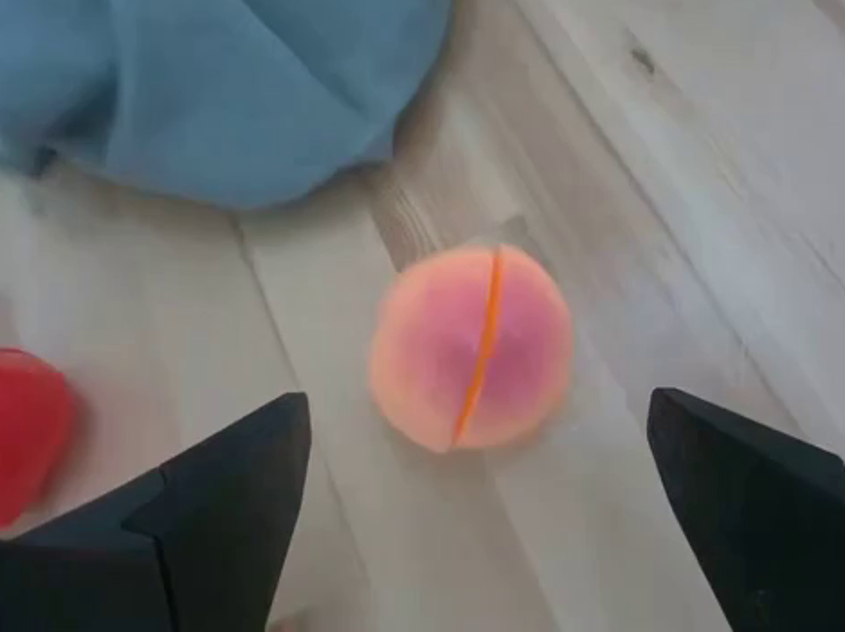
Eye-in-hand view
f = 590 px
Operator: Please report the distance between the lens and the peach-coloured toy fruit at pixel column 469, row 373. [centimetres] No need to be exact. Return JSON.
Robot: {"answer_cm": 13}
